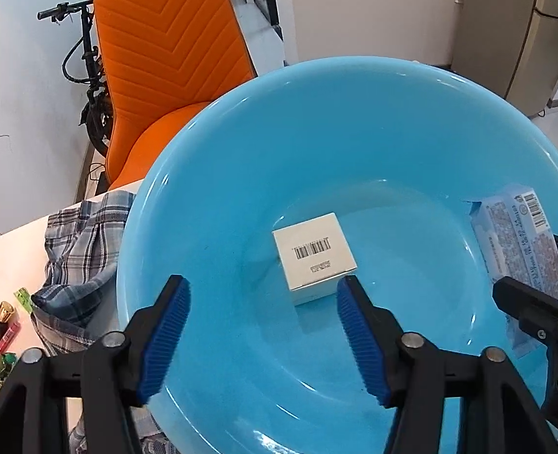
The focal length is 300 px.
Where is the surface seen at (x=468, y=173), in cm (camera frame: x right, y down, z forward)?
(16.2, -4.2, 21.6)

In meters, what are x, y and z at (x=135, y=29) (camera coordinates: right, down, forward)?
(-0.373, -0.512, 0.592)

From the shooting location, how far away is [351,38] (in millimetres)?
1232

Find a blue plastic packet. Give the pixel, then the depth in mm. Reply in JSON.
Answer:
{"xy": [517, 254], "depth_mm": 116}

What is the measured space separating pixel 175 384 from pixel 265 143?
0.173 meters

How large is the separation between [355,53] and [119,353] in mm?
1603

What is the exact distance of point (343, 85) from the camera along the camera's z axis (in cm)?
21.0

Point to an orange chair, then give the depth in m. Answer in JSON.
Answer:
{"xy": [166, 54], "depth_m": 0.673}

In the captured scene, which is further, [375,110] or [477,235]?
[375,110]

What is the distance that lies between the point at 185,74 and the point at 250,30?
180.0 centimetres

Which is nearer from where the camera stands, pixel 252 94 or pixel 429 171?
pixel 252 94

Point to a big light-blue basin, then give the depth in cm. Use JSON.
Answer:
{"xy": [215, 186], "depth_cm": 19.9}

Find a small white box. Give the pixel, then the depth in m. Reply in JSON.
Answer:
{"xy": [313, 257], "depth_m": 0.214}

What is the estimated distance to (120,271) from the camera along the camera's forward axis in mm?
140

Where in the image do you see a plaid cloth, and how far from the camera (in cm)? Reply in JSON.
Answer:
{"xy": [83, 254], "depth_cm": 27.7}

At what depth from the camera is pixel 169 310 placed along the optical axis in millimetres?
94

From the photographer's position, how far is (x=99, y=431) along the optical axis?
0.145 ft

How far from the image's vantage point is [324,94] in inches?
8.39

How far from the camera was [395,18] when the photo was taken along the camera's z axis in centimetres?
115.0

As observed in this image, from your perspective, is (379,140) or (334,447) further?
(379,140)

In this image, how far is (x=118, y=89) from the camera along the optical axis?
0.688m

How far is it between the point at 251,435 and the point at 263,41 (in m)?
2.353
